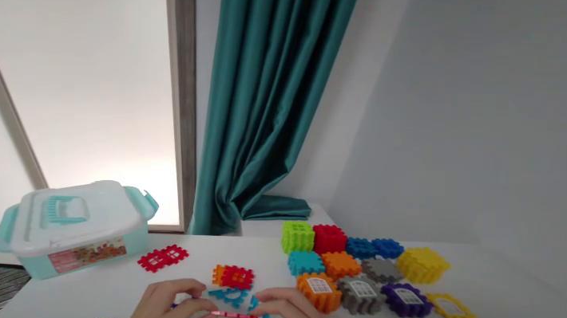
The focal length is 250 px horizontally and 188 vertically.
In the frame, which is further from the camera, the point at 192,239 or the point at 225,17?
the point at 225,17

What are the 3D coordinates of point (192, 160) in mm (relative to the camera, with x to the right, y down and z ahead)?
(-398, 3, 1055)

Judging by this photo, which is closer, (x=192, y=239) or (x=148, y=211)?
(x=148, y=211)

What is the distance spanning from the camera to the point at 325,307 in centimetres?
37.8

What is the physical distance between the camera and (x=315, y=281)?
396 mm

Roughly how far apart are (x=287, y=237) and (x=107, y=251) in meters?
0.343

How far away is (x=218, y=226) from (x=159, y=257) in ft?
2.661

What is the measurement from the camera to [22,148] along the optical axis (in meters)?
0.920

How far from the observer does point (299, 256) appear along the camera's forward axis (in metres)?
0.463

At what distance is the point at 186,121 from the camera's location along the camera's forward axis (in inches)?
37.94

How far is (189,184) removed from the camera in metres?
1.097

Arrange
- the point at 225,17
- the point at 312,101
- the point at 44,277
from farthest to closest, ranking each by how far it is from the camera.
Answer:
1. the point at 312,101
2. the point at 225,17
3. the point at 44,277

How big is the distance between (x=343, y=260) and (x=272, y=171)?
65.0cm

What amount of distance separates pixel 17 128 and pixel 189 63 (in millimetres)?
879

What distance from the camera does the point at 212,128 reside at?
84.8cm

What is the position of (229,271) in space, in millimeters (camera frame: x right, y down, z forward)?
(-92, 270, 420)

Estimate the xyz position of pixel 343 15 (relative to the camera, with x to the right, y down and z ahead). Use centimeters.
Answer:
(14.6, -50.8, 78.3)

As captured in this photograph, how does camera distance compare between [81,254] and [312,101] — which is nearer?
[81,254]

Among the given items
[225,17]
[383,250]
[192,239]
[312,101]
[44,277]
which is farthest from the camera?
[312,101]

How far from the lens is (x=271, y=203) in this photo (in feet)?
3.652

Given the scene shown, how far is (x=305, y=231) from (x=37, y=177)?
4.544ft

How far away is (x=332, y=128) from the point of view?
3.915 feet

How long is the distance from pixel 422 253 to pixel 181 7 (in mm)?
1063
